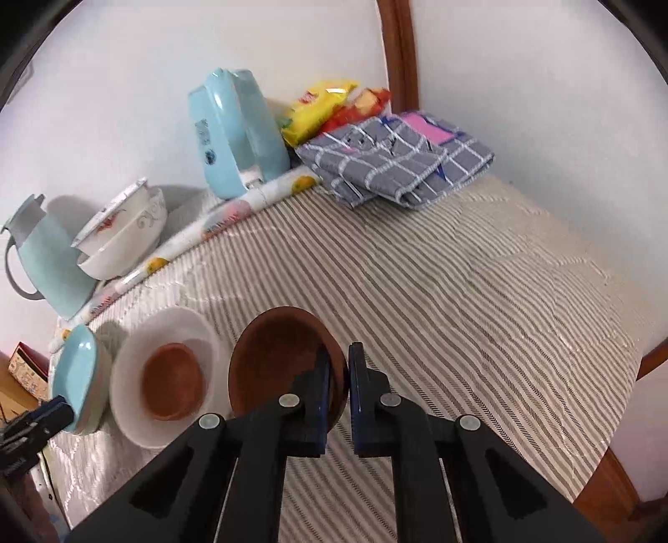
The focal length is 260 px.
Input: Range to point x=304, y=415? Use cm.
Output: approximately 7 centimeters
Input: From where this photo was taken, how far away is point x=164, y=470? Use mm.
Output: approximately 42 millimeters
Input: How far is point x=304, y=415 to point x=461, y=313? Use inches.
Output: approximately 7 inches
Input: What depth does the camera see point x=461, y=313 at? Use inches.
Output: approximately 8 inches
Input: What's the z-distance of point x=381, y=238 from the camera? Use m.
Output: approximately 0.29 meters
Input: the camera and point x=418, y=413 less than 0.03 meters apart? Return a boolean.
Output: false
